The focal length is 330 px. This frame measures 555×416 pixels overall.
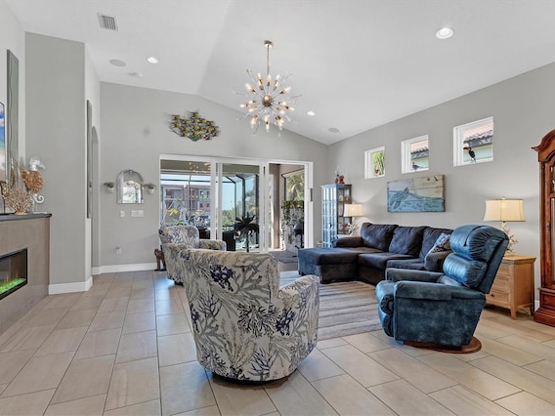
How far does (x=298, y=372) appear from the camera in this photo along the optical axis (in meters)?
2.38

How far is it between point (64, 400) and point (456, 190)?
5141 mm

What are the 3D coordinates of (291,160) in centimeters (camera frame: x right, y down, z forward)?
(34, -114, 785)

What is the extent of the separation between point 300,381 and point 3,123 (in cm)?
420

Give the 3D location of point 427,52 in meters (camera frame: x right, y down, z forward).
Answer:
(1.83, -1.90, 3.98)

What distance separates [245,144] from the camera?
24.1 ft

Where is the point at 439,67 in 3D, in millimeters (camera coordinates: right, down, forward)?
(2103, -1824, 4237)

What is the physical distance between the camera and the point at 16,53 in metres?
4.25

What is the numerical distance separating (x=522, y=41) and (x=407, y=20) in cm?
123

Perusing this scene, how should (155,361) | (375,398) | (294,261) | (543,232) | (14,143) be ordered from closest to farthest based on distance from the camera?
(375,398) < (155,361) < (543,232) < (14,143) < (294,261)

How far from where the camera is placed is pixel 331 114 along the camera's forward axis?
6437 millimetres

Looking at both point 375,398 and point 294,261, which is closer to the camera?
point 375,398

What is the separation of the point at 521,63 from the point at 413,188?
2296mm

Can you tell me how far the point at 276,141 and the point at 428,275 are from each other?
203 inches

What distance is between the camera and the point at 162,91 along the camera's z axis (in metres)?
6.65

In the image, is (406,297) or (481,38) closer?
(406,297)

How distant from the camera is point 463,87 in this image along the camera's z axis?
4.57 m

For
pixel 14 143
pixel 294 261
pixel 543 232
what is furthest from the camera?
pixel 294 261

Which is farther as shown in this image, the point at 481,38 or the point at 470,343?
the point at 481,38

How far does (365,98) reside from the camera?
548 cm

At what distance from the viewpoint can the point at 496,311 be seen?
390cm

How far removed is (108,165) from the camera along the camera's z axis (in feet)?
20.4

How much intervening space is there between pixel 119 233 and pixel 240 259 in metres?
5.21
